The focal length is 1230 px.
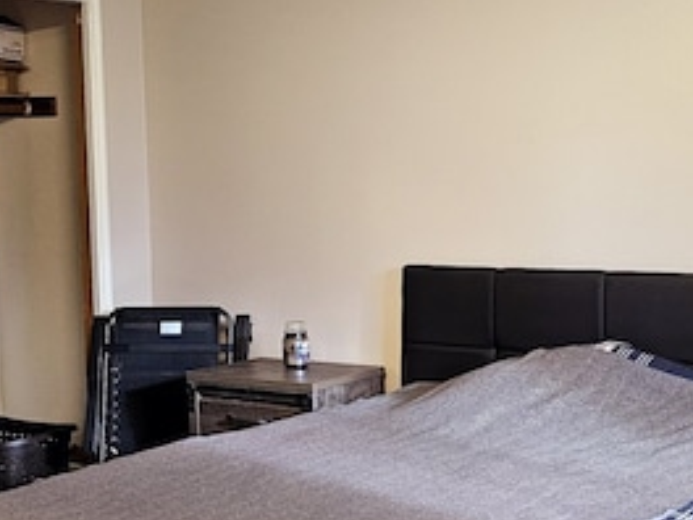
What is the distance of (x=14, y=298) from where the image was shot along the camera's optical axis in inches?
228

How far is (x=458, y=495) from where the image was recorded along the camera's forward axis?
8.90ft

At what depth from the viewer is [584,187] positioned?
4009 mm

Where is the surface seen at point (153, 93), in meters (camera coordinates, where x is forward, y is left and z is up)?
(5.25, 0.80, 0.69)

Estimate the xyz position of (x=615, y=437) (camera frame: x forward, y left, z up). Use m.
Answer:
(3.22, -0.72, -0.48)

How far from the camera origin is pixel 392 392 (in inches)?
164

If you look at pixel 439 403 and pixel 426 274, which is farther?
pixel 426 274

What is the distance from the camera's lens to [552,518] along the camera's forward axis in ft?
8.22

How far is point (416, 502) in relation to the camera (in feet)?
8.66

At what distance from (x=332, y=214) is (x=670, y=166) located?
4.64 feet

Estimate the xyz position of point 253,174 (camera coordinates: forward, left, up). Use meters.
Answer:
(4.94, 0.36, 0.34)

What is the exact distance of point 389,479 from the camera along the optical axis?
9.38ft

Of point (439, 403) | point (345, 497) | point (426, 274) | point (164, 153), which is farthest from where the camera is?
point (164, 153)

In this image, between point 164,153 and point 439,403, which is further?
point 164,153

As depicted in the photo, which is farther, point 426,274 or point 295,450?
point 426,274

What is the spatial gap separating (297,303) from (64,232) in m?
1.28

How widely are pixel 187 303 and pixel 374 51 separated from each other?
55.1 inches

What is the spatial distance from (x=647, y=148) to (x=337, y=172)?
50.9 inches

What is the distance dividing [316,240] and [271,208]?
25 cm

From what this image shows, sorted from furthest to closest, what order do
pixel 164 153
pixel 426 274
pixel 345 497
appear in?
1. pixel 164 153
2. pixel 426 274
3. pixel 345 497

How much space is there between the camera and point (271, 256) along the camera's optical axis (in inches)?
193

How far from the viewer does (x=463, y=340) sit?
4.20 m

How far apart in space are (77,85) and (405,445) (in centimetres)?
280
